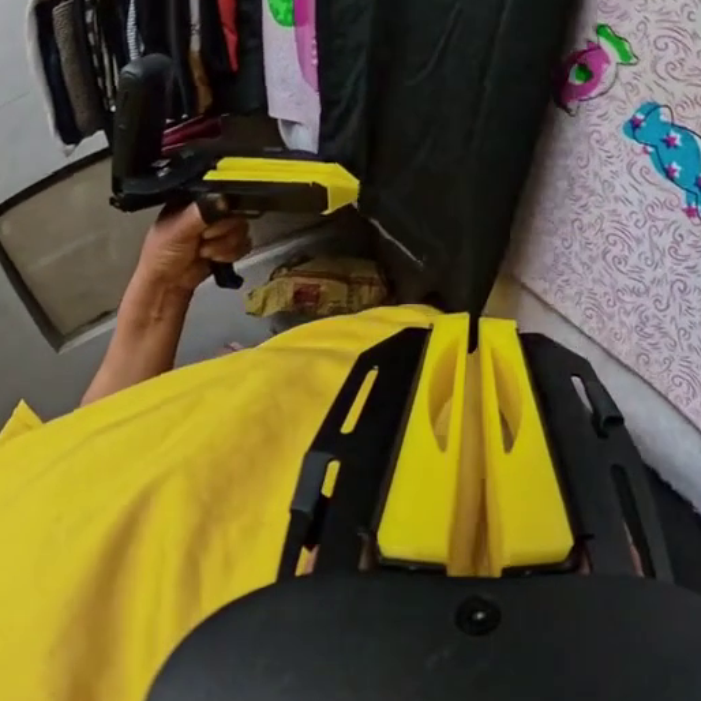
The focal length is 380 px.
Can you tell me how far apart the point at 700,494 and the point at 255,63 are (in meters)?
0.66

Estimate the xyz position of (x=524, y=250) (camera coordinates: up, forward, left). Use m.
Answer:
(0.052, 0.179, -0.088)

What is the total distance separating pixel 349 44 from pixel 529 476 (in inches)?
11.84

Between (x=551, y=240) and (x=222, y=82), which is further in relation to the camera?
(x=222, y=82)

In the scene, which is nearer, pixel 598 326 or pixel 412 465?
pixel 412 465

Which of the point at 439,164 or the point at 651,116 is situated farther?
the point at 439,164

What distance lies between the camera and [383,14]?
175 mm

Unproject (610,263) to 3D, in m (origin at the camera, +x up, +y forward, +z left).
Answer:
(0.036, 0.131, -0.107)

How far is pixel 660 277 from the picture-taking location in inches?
4.39

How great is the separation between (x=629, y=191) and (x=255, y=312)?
216.7 centimetres

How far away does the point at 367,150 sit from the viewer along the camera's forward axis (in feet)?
0.83

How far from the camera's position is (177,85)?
50.2cm

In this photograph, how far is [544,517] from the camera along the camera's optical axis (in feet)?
0.19

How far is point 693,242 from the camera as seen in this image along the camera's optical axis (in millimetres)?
93

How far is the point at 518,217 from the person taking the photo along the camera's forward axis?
0.570 ft

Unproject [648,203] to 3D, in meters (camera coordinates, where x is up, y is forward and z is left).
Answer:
(0.054, 0.104, -0.107)

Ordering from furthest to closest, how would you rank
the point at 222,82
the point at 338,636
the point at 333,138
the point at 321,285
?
the point at 321,285 > the point at 222,82 > the point at 333,138 > the point at 338,636

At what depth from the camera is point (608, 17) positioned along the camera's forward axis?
0.08 metres

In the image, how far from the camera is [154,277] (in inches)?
11.71

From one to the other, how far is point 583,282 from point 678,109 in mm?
89

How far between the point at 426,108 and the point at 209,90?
1.653ft

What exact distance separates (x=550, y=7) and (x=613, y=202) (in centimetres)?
8.2

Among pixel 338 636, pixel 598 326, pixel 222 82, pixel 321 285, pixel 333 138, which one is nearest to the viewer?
pixel 338 636
